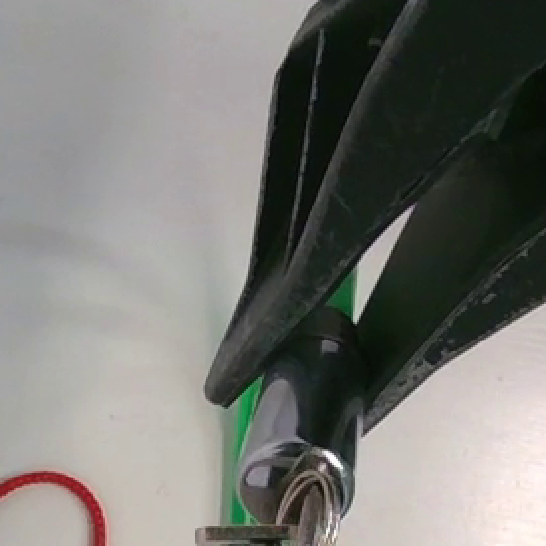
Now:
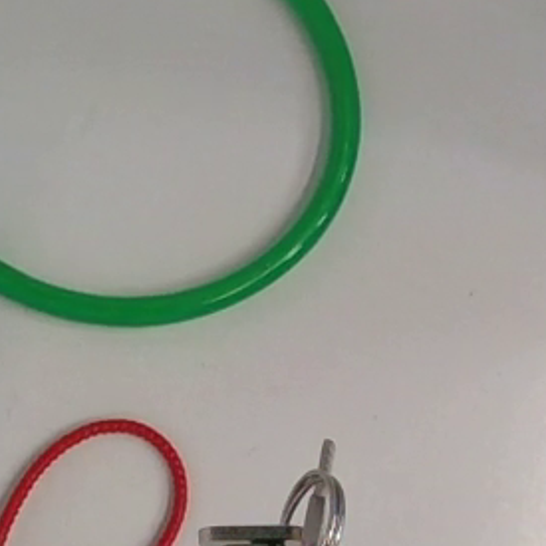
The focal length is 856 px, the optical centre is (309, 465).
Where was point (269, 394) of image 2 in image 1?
[172, 438]
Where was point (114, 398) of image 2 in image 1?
[36, 451]
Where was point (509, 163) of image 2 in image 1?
hidden
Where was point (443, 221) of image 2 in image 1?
hidden
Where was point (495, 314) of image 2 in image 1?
hidden
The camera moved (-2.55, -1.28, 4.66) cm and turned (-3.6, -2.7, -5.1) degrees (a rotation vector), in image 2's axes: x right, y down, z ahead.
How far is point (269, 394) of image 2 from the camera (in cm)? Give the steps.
Same point in image 1: (172, 438)
Lens distortion: small
Corrected for the turn = (172, 438) rotated by (3.6, 2.7, 5.1) degrees = (218, 374)
Parallax in x = 218 - 269 = -51 px
Pixels from centre = 218 - 309 = -91 px
Depth = (focal length · move right - pixels from centre · move ahead) / parallax = (856 · (-2.55) - (-91) · 4.66) / (-51) = (-2182.8 - (-424.06)) / (-51) = -1758.74 / (-51) = 34.5 cm
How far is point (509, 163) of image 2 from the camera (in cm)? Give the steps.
Same point in image 1: hidden, so can't triangulate
Depth by eye ≈ 36.1 cm
